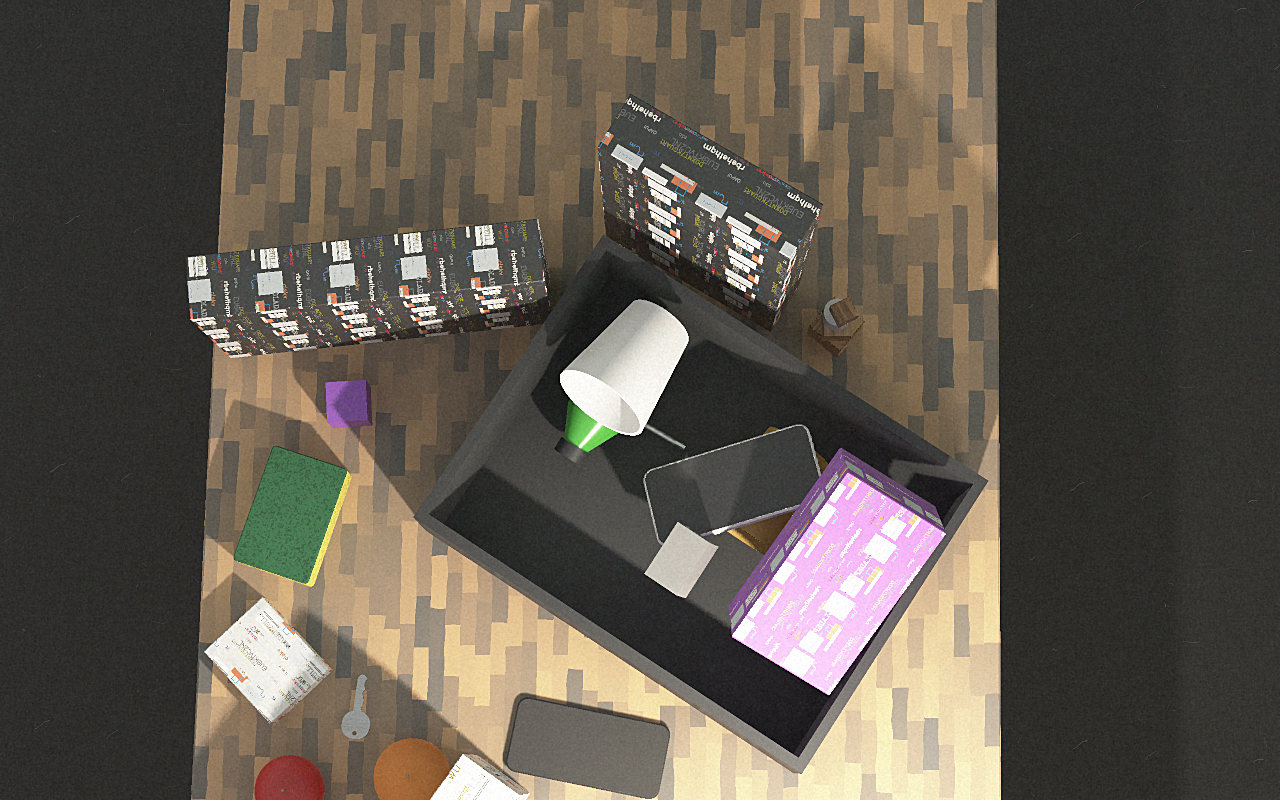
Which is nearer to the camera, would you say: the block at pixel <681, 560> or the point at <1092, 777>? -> The block at pixel <681, 560> is closer.
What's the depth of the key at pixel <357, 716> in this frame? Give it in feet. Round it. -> Roughly 7 ft.
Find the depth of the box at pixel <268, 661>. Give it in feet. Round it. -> The depth is 7 ft.
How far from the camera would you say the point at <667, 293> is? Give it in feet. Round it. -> Around 7 ft.
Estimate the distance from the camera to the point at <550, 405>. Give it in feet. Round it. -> I'd estimate 7 ft.
